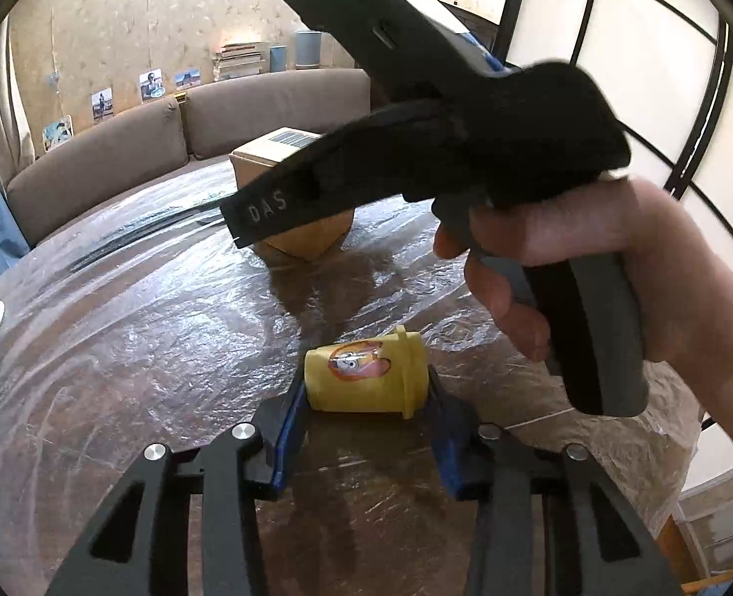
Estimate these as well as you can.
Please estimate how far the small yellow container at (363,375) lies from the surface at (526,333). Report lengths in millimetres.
56mm
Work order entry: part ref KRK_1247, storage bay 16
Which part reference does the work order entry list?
KRK_1247
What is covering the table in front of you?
A clear, wrinkled plastic sheet
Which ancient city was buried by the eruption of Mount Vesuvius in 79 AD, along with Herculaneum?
Pompeii
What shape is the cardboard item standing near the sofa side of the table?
A box shape
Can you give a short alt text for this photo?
A hand holds a dark device with a pistol-style grip above a table while gripper jaws hold a small yellow tub.
